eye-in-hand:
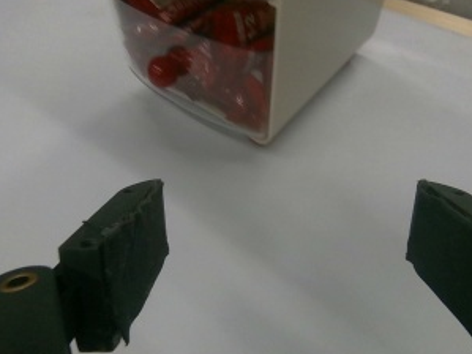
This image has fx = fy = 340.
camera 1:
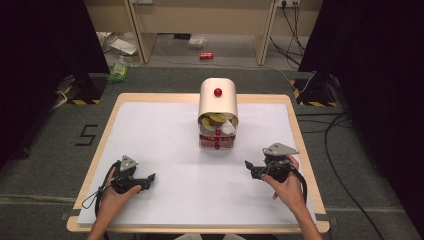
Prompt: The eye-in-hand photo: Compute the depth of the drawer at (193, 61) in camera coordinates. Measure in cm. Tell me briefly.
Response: 19.1 cm, roughly.

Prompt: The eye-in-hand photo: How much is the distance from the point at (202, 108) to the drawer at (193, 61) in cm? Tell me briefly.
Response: Roughly 3.3 cm in a straight line.

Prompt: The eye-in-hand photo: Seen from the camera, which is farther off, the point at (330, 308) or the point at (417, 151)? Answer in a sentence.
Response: The point at (417, 151) is the farther one.

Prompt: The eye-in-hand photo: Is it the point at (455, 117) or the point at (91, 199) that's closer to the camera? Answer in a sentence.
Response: It's the point at (91, 199).

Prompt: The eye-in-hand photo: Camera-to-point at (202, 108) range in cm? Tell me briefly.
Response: Looks like 21.6 cm.

